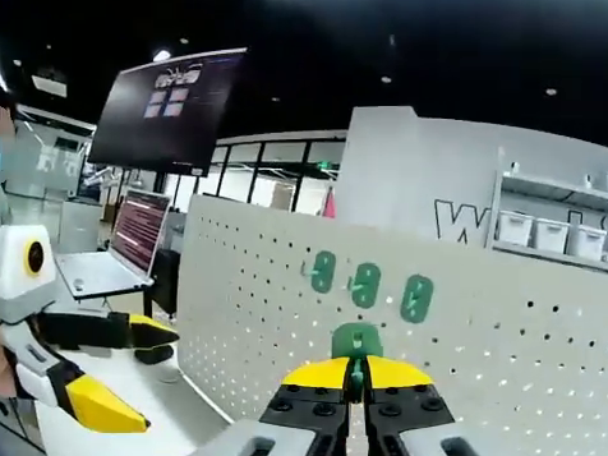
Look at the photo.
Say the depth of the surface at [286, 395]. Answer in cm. Its depth is about 7.2 cm.
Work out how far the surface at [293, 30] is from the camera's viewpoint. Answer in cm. That's 201.8 cm.
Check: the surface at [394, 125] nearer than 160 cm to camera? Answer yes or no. No.
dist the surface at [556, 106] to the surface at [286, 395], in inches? Somewhere around 118.0 in.
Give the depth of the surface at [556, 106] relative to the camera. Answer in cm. I'd say 151.4 cm.
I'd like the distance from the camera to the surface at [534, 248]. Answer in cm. I'd say 147.1 cm.
